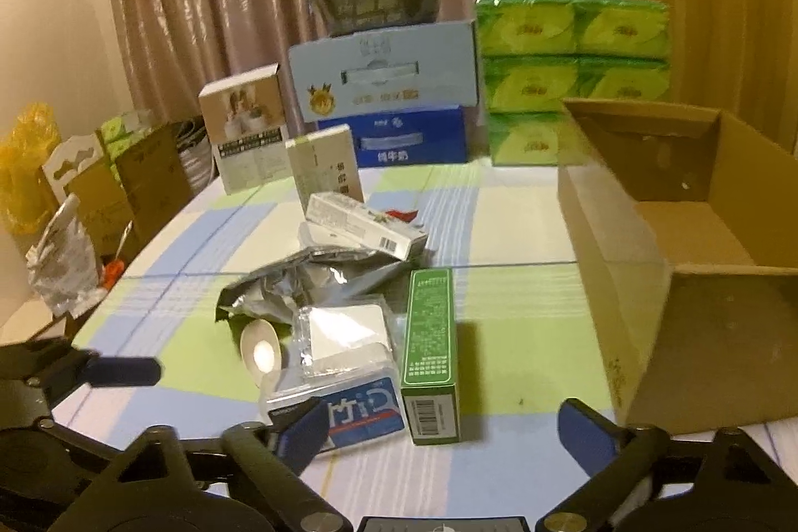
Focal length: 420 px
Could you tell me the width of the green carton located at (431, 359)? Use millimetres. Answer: Looks like 32 mm.
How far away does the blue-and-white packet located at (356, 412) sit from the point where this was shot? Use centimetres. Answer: About 24.1 cm from the camera.
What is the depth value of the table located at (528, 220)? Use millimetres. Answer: 463 mm from the camera.
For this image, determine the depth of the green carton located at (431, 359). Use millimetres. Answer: Maybe 239 mm.
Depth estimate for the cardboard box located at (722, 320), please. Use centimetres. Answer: I'd say 17.0 cm.
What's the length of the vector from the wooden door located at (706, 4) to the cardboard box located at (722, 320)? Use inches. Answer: Estimated: 30.8 in.
